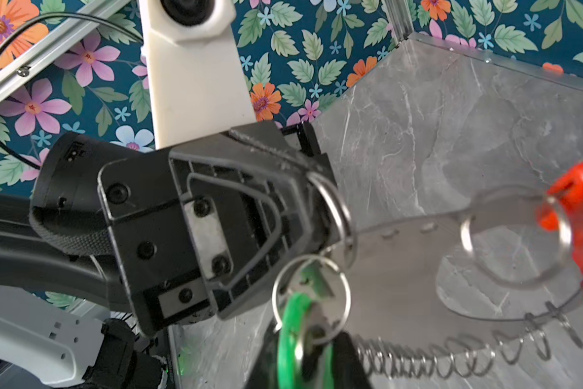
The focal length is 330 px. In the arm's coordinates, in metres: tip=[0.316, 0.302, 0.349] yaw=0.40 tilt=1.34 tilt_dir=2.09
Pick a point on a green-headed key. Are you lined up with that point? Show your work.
Green-headed key: at (303, 366)
Going straight down, the gripper lands: below the image
Gap right in the image ≈ 0.007 m
Gap up in the image ≈ -0.008 m (measured parallel to the ground, though from here the point appears above the landing spot)
Image right, in the arm's axes = (cos(yaw), sin(yaw)) = (cos(0.40), sin(0.40)) = (0.921, 0.389)
Image up, in the arm's axes = (-sin(yaw), cos(yaw)) = (-0.389, 0.921)
Move = gap right · image right + gap up · image up = 0.007 · (0.921, 0.389) + (-0.008) · (-0.389, 0.921) = (0.010, -0.005) m
Goal = tip + move = (0.316, 0.302) + (0.010, -0.005) = (0.326, 0.297) m
Distance to move = √(0.010² + (-0.005)²) = 0.011 m
Lined up (within 0.02 m)? 0.011 < 0.02, so yes
